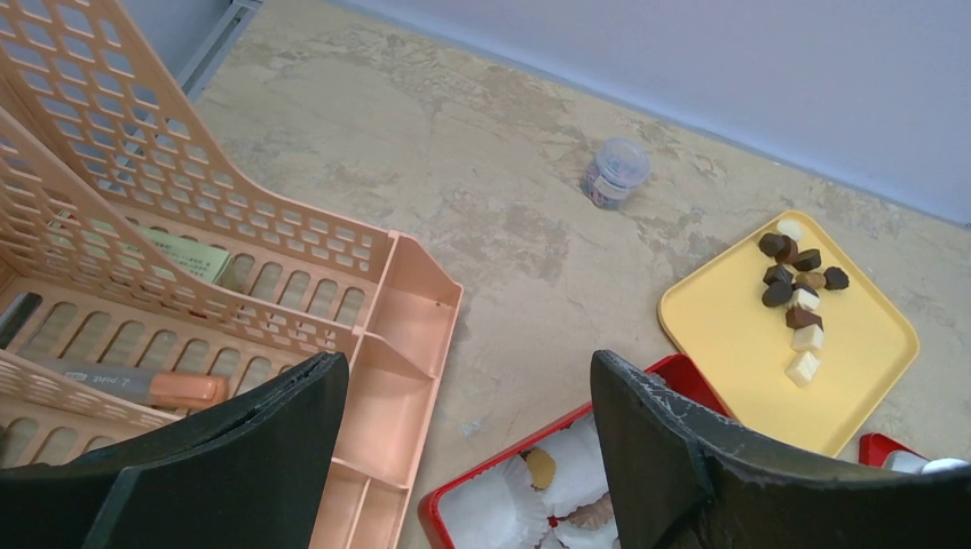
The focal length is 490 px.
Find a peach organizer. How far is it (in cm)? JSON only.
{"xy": [116, 165], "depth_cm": 35.2}
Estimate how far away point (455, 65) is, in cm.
59.5
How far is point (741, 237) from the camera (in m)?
0.593
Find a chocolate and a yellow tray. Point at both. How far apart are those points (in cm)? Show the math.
Chocolate: pixel (837, 280), depth: about 57.6 cm
Yellow tray: pixel (729, 332), depth: about 51.7 cm
Gap in the image plane: about 16.6 cm
Depth gap = 57.6 - 51.7 = 5.9 cm
Distance = sqrt(gap in the image plane^2 + depth gap^2) = sqrt(16.6^2 + 5.9^2) = 17.6 cm
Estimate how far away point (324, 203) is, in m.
0.458
